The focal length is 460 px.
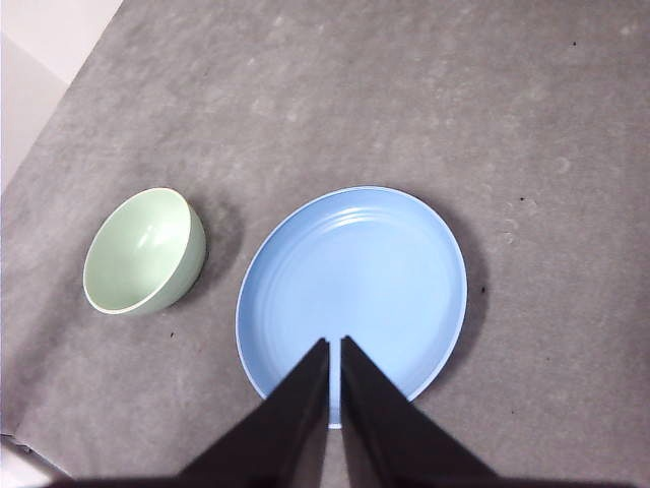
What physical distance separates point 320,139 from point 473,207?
18.6cm

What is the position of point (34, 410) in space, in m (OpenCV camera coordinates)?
(-0.321, 0.180, 0.493)

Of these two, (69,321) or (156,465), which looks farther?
(69,321)

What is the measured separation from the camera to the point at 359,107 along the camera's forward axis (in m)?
0.482

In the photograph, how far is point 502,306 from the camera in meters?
0.334

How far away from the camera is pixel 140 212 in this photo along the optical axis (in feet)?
1.684

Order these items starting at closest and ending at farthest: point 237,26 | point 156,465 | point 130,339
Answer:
point 156,465
point 130,339
point 237,26

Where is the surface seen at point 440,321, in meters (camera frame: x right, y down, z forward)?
(0.079, 0.059, 0.339)

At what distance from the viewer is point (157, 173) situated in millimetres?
584

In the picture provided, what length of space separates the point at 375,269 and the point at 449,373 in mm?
104

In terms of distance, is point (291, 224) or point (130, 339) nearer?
point (291, 224)

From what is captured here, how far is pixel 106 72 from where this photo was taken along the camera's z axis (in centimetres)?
76.5

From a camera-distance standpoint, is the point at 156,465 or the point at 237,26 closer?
the point at 156,465

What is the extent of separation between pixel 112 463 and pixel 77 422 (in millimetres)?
69

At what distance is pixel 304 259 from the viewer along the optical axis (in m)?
0.415

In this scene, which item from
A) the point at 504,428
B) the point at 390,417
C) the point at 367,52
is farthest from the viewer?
the point at 367,52

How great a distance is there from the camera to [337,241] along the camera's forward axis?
411 mm

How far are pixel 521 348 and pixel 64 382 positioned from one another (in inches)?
18.02

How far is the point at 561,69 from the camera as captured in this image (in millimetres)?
397

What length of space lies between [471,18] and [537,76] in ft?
0.360

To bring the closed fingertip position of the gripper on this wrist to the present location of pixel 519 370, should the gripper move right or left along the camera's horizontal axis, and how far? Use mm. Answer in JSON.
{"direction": "right", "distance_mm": 125}

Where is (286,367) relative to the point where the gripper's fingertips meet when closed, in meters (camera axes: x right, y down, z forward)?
(-0.039, 0.072, 0.250)

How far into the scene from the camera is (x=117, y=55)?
777mm

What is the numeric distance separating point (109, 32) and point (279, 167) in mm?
572

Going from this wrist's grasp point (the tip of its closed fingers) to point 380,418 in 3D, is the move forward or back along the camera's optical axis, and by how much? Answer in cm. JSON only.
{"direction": "back", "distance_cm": 4.2}

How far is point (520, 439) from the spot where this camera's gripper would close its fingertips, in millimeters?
228

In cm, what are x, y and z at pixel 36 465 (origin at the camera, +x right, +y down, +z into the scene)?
(-29.8, 22.4, 45.8)
